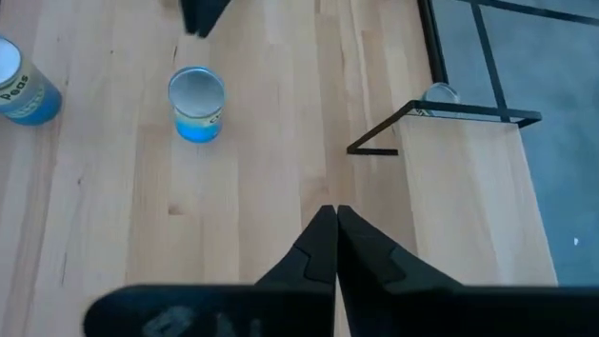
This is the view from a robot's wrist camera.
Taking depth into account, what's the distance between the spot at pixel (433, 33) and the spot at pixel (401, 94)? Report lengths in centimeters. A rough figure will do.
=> around 17cm
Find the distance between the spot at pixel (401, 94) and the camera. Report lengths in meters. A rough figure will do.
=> around 0.59m
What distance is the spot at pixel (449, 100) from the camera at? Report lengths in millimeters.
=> around 489mm
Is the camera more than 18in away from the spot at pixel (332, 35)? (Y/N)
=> Y
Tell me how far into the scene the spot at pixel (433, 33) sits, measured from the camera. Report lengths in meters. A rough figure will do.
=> around 0.63m
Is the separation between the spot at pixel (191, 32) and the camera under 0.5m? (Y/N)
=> Y
